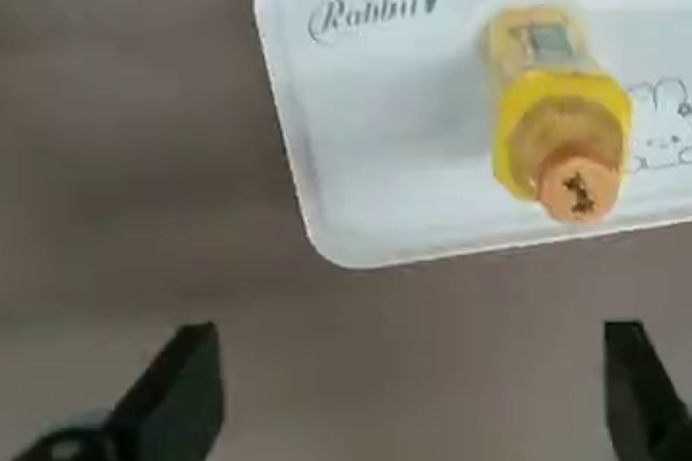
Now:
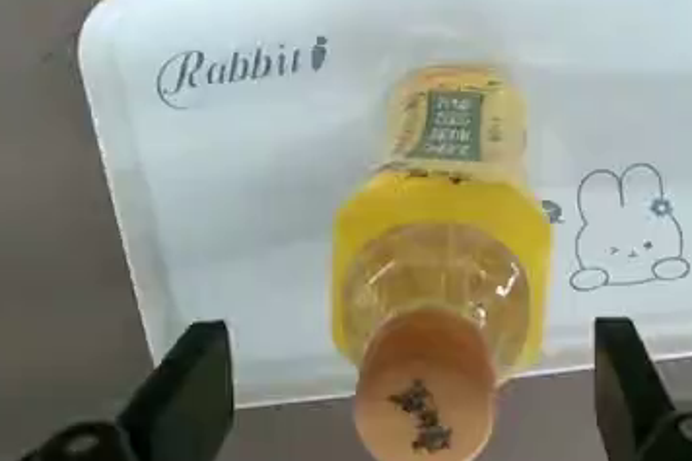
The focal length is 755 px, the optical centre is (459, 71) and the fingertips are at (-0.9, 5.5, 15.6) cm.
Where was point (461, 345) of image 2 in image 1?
[601, 152]
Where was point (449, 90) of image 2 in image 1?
[540, 23]
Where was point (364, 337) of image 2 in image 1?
[531, 162]
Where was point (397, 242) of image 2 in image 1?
[547, 108]
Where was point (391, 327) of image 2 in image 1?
[556, 149]
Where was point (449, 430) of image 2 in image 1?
[594, 201]
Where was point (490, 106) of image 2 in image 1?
[570, 34]
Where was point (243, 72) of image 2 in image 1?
[374, 16]
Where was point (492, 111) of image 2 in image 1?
[573, 38]
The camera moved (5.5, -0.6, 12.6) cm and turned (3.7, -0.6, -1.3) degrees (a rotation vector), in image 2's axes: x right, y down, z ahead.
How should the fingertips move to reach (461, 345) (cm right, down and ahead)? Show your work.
Same point in image 1: (601, 152)
Lens distortion: small
Corrected for the turn = (601, 152) rotated by (-3.7, 0.6, 1.3) degrees = (608, 205)
Shift in x = 608 - 461 = 147 px
Pixels from centre = 608 - 459 = 149 px
Depth = (focal length · move right - pixels from centre · move ahead) / shift = (755 · 5.5 - 149 · 12.6) / 147 = (4152.5 - 1877.4) / 147 = 2275.1 / 147 = 15.5 cm
Right of the camera = (x - centre x) · depth / focal length = (461 - 459) · 15.5 / 755 = 0.0 cm
Down from the camera = (y - centre y) · depth / focal length = (345 - 71) · 15.5 / 755 = 5.6 cm
From the fingertips = (right, down, depth) - fingertips = (0.0, 5.6, 15.5) - (-0.9, 5.5, 15.6) = (0.9, 0.1, -0.1) cm
Between the fingers? yes
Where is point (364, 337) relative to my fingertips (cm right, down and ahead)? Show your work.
Same point in image 1: (531, 162)
Lens distortion: small
Corrected for the turn = (531, 162) rotated by (-3.7, 0.6, 1.3) degrees = (537, 214)
Shift in x = 537 - 364 = 173 px
Pixels from centre = 537 - 459 = 78 px
Depth = (focal length · move right - pixels from centre · move ahead) / shift = (755 · 5.5 - 78 · 12.6) / 173 = (4152.5 - 982.8) / 173 = 3169.7 / 173 = 18.3 cm
Right of the camera = (x - centre x) · depth / focal length = (364 - 459) · 18.3 / 755 = -2.3 cm
Down from the camera = (y - centre y) · depth / focal length = (337 - 71) · 18.3 / 755 = 6.4 cm
From the fingertips = (right, down, depth) - fingertips = (-2.3, 6.4, 18.3) - (-0.9, 5.5, 15.6) = (-1.4, 0.9, 2.7) cm
Between the fingers? no
